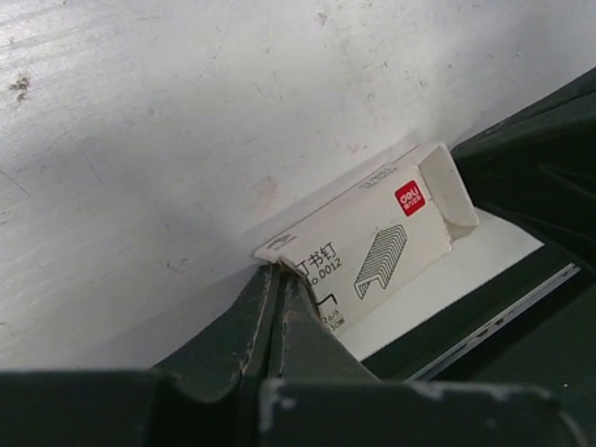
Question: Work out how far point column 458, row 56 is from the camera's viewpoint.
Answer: about 17.0 centimeters

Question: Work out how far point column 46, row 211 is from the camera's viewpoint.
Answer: about 12.4 centimeters

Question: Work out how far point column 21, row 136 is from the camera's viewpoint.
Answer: about 11.9 centimeters

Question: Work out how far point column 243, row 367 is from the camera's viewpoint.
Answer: about 7.9 centimeters

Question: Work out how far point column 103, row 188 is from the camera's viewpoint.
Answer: about 12.9 centimeters

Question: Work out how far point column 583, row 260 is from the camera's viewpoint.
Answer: about 14.3 centimeters

